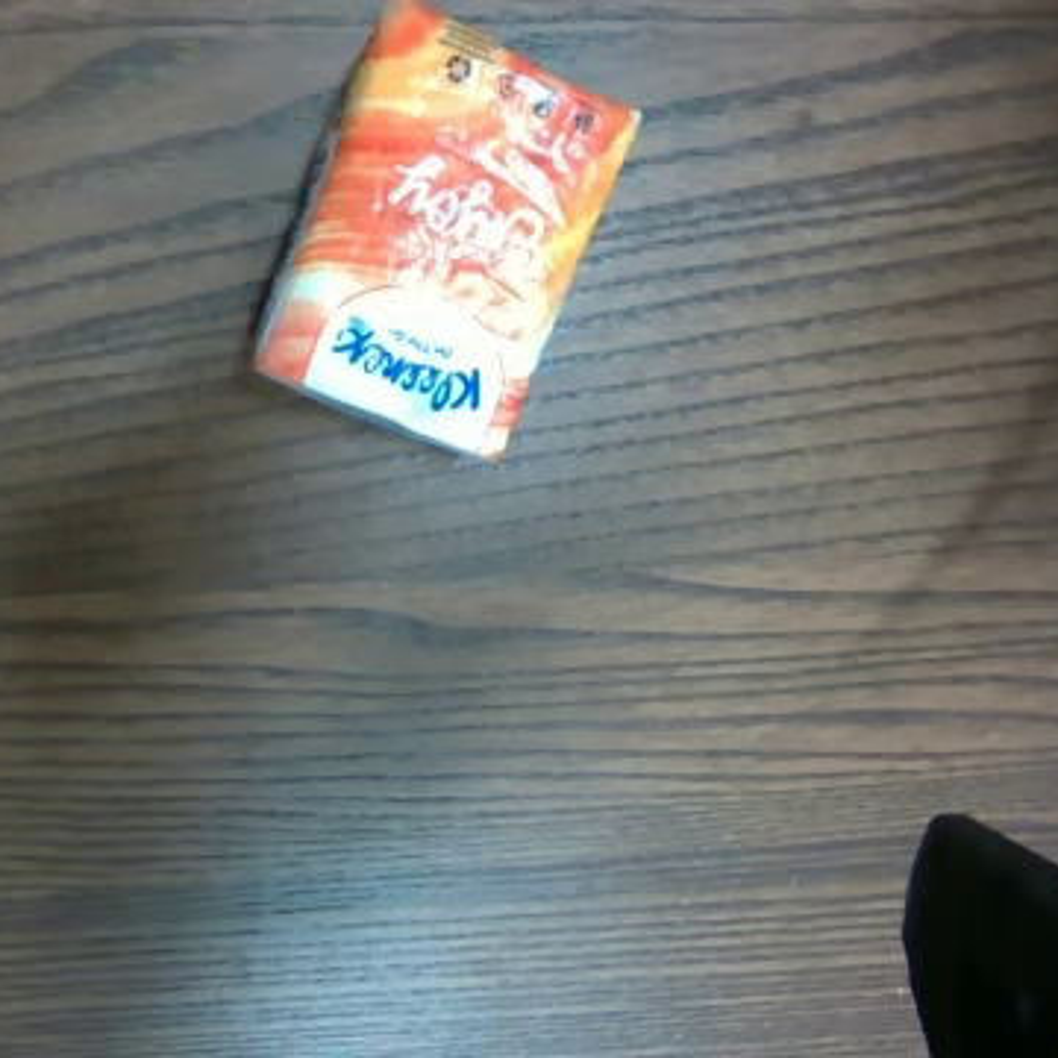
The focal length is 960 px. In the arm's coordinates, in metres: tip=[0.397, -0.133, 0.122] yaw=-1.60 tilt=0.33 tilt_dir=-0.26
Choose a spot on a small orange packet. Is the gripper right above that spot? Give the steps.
Small orange packet: at (477, 148)
Where the gripper would land: (341, 602)
Gap right in the image ≈ 0.023 m
Gap up in the image ≈ 0.094 m
Image right, in the arm's axes = (cos(yaw), sin(yaw)) = (cos(-1.60), sin(-1.60)) = (-0.029, -1.000)
Image up, in the arm's axes = (-sin(yaw), cos(yaw)) = (1.000, -0.029)
Move = gap right × image right + gap up × image up = 0.023 × (-0.029, -1.000) + 0.094 × (1.000, -0.029) = (0.093, -0.026) m
Goal = tip + move = (0.397, -0.133) + (0.093, -0.026) = (0.490, -0.159) m
Distance to move = √(0.093² + (-0.026)²) = 0.097 m
Lined up (within 0.02 m)? 0.097 ≥ 0.02, so no
